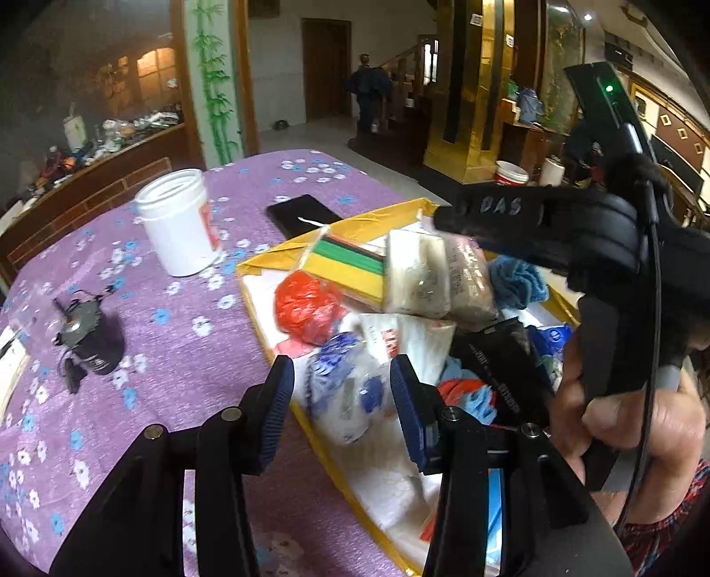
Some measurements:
### How far is the spot at <216, 394> from me, looking through this camera?
about 0.190 m

### For the log: distance between the spot at <503, 140> and the spot at <241, 342>?
about 2.646 m

### Estimate the camera's range to the spot at <241, 342>.
about 0.227 m

### Can you tell me which is farther away, the spot at <373, 204> or the spot at <498, 378>?
the spot at <373, 204>

### depth from camera for the spot at <262, 128>
about 3.756 m

